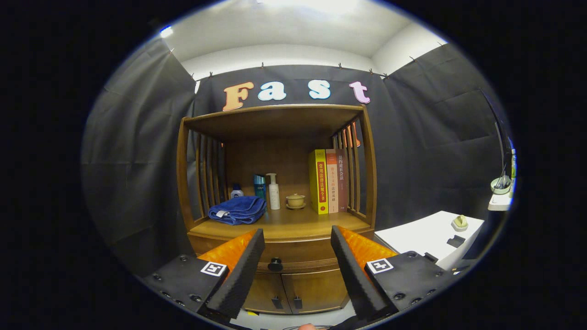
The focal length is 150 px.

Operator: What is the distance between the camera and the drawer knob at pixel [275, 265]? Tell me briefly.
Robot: Approximately 32.1 centimeters.
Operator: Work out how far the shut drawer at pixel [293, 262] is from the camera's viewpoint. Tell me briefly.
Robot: I'd say 35.1 centimeters.
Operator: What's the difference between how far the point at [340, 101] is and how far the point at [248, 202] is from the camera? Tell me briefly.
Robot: 69.6 centimeters, approximately.
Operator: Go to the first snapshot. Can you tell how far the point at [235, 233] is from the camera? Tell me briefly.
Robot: Roughly 37.4 centimeters from the viewpoint.
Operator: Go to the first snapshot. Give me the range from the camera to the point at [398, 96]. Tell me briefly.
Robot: It's roughly 116.5 centimeters from the lens.
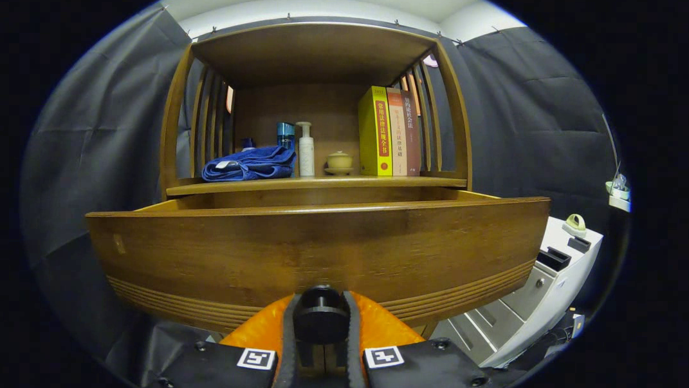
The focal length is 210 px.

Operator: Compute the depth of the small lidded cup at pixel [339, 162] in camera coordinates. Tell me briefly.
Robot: Looks like 59.5 centimeters.
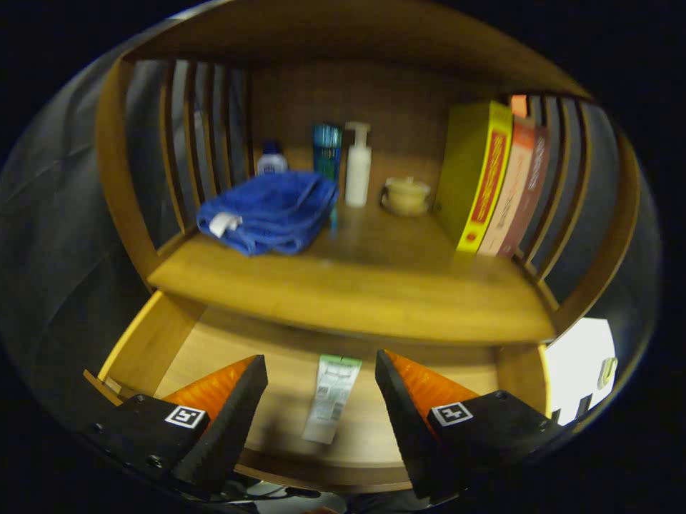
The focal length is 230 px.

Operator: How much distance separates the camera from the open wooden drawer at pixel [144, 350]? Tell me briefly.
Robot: About 18.5 centimeters from the camera.
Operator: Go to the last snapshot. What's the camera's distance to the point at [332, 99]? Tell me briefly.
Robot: 36.4 centimeters, roughly.
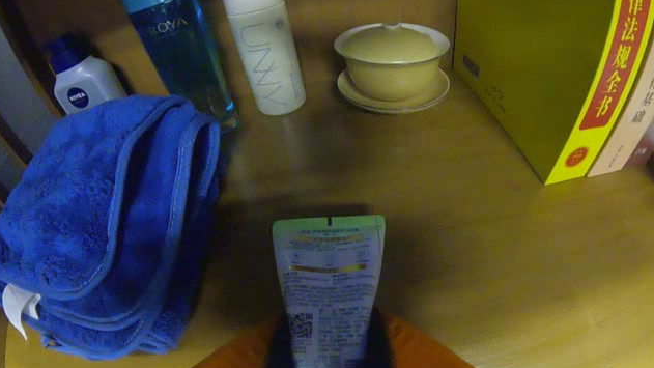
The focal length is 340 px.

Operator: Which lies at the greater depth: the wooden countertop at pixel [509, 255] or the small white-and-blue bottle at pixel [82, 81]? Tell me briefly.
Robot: The small white-and-blue bottle lies farther out.
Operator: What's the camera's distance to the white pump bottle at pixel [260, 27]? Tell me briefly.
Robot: About 22.1 centimeters from the camera.
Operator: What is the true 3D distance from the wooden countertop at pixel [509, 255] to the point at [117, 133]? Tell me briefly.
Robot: Somewhere around 22.6 centimeters.
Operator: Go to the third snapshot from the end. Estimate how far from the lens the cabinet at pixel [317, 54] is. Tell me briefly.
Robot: Its depth is about 45.3 centimeters.
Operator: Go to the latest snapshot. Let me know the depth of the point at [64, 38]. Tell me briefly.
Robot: Somewhere near 19.9 centimeters.
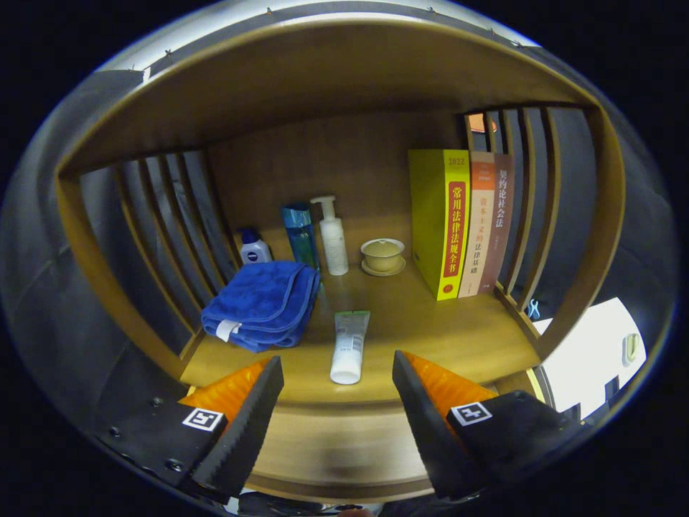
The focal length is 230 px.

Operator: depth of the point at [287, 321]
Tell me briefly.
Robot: I'd say 31.3 centimeters.
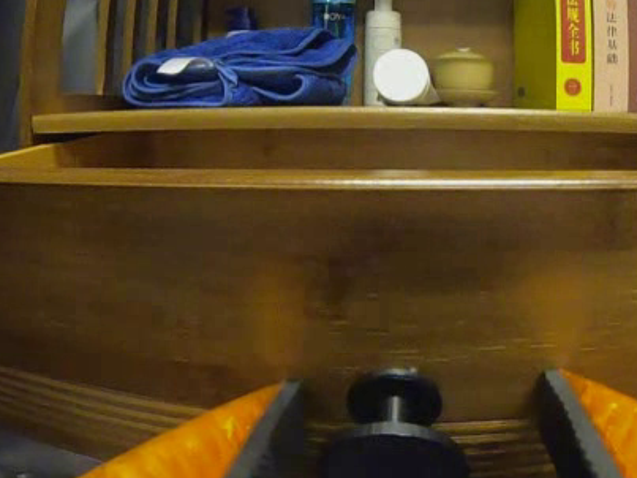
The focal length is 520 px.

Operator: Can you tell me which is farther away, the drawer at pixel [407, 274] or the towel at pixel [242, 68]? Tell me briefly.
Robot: I'd go with the towel.
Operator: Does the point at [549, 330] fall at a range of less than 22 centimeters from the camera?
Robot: Yes
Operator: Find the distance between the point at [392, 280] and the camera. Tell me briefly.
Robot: About 14.6 centimeters.
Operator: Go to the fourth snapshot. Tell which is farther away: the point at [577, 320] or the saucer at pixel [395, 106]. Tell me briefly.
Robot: The saucer at pixel [395, 106] sits farther back.
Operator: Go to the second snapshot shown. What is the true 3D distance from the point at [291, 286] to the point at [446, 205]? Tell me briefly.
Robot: About 13.6 centimeters apart.
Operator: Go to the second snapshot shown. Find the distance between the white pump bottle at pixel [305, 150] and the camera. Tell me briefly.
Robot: I'd say 61.1 centimeters.
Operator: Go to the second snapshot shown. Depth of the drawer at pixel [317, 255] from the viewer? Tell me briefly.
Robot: 13.8 centimeters, roughly.
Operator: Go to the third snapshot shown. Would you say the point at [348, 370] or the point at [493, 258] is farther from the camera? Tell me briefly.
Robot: The point at [493, 258] is the farther one.
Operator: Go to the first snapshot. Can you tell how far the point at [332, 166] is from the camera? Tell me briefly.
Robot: Somewhere near 56.9 centimeters.
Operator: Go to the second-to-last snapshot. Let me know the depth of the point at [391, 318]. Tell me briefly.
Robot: Around 35.4 centimeters.
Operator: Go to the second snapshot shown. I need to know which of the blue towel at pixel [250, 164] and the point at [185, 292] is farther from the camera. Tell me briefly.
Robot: The blue towel at pixel [250, 164] is farther.
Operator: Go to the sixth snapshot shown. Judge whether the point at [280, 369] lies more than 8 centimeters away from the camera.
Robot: Yes
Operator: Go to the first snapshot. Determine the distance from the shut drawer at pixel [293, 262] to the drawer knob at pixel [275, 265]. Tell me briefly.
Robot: About 5.8 centimeters apart.
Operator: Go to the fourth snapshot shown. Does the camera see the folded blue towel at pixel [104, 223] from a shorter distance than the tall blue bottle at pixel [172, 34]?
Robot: Yes
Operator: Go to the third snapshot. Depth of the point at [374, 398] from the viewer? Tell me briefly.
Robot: It's 23.6 centimeters away.
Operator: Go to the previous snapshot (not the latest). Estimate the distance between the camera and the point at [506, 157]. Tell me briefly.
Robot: 24.3 centimeters from the camera.
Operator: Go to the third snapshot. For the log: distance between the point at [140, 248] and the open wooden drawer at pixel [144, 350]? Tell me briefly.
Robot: Around 15.0 centimeters, point to point.
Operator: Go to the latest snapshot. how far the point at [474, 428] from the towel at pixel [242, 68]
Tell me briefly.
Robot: Around 34.1 centimeters.
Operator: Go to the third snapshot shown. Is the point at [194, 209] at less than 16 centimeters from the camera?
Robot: No
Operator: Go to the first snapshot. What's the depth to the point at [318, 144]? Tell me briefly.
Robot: Roughly 74.7 centimeters.
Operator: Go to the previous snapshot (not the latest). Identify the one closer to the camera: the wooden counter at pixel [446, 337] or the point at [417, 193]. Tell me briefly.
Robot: Going with the wooden counter at pixel [446, 337].
